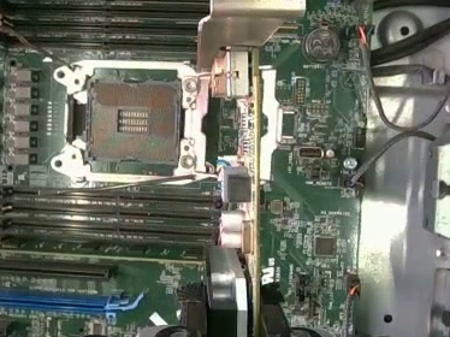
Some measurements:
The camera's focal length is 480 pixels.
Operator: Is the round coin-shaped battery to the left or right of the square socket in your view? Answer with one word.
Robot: Right
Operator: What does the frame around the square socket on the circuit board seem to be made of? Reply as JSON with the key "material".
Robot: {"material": "metal"}
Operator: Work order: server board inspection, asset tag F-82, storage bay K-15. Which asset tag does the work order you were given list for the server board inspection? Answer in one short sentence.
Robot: The asset tag listed is F-82.
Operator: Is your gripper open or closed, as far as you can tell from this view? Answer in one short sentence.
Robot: I can't tell for sure, because the gripper's fingers aren't clearly visible in this view.
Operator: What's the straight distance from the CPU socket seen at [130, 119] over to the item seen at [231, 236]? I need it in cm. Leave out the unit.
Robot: 15.8
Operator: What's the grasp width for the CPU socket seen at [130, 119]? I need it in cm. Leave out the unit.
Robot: 8.5
